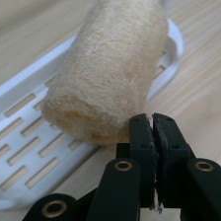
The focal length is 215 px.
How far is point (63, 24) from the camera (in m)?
0.170
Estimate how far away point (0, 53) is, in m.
0.157
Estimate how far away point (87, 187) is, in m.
0.124
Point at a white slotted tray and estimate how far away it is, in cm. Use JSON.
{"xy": [15, 143], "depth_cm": 13.0}
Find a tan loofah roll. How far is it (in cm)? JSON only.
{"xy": [106, 74], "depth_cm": 10.5}
